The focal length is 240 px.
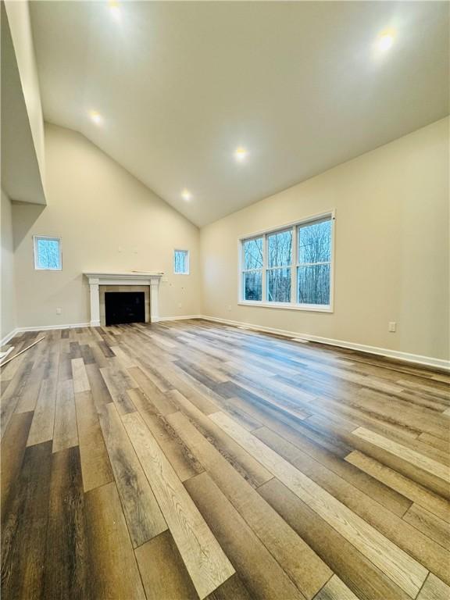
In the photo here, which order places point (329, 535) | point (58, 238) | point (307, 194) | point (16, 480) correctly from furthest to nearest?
point (58, 238)
point (307, 194)
point (16, 480)
point (329, 535)

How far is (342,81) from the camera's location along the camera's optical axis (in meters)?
2.69

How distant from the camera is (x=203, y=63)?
9.86ft

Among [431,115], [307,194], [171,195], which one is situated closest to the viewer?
[431,115]

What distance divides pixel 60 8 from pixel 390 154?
450cm

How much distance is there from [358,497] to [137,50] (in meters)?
4.98

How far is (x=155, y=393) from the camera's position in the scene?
2.09 metres

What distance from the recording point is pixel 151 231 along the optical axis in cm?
659

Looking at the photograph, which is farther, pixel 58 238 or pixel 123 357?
pixel 58 238

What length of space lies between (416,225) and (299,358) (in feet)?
7.14

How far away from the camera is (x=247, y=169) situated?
451 cm

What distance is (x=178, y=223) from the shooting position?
23.0ft

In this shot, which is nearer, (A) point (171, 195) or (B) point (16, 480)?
(B) point (16, 480)

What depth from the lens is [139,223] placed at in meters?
6.40

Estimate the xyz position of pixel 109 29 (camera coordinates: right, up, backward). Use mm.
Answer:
(-1455, 3419, -3018)

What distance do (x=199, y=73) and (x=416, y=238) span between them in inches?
137

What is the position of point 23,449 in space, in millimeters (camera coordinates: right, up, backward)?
(-1166, -864, -1380)

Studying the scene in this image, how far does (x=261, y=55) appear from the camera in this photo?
2.69m

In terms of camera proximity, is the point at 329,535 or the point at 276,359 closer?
the point at 329,535

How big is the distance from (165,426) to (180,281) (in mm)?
5746

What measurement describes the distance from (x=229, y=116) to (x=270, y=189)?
1.56 metres

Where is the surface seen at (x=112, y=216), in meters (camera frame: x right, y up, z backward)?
(-2.84, 2.10, -6.02)

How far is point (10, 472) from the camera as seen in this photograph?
1.20 m
